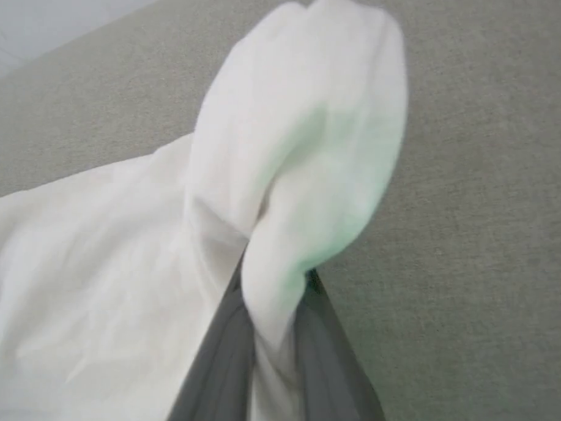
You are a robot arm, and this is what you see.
The point at (406, 22) lies at roughly 194 mm from the camera.
Of the point at (408, 216) and the point at (405, 6), the more remote from the camera is the point at (405, 6).
Along the camera's viewing axis, the point at (383, 284) is 143 mm out.
Measured from the camera, the closer of the point at (53, 314) and the point at (26, 167) is the point at (53, 314).
The camera's distance to the point at (552, 24) comes out to 165 mm.
